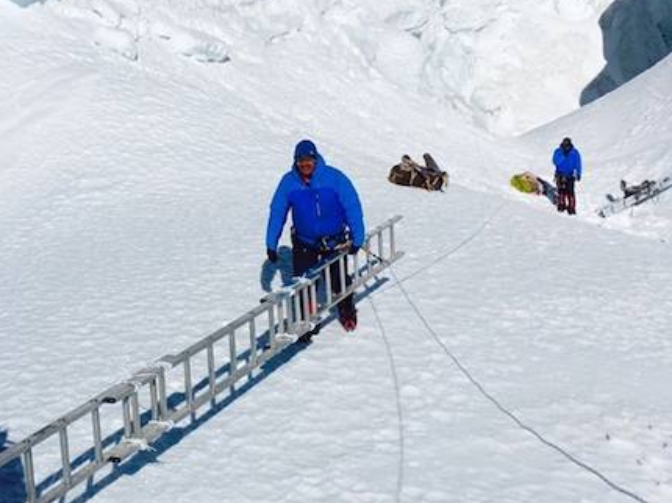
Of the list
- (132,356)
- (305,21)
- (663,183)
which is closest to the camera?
(132,356)

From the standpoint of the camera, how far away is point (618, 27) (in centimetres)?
3111

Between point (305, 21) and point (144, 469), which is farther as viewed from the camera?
point (305, 21)

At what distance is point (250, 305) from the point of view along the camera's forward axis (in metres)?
9.25

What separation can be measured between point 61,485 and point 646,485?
4.00 metres

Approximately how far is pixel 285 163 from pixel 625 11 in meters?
20.5

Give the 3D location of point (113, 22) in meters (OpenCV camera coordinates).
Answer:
(-4.68, -4.81, 18.85)

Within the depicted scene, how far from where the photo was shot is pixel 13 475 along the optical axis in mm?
6111

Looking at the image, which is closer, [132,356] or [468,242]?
[132,356]

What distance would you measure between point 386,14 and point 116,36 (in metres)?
11.0

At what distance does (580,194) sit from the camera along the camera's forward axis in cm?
1983

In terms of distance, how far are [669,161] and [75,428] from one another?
15.9 m

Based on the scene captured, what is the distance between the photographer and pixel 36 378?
24.7 ft

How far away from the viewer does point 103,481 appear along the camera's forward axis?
5974 millimetres

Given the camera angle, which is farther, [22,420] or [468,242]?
[468,242]

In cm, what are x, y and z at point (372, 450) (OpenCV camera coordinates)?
(24, 141, 657)

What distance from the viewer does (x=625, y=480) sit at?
669 centimetres

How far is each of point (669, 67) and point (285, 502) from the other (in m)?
20.0

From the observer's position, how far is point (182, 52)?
19350 millimetres

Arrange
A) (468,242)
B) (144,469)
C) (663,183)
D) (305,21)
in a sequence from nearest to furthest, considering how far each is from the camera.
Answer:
(144,469) < (468,242) < (663,183) < (305,21)

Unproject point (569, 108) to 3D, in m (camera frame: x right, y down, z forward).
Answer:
(7.29, -4.53, 30.14)

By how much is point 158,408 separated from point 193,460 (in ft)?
1.43

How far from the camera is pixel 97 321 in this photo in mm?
8763
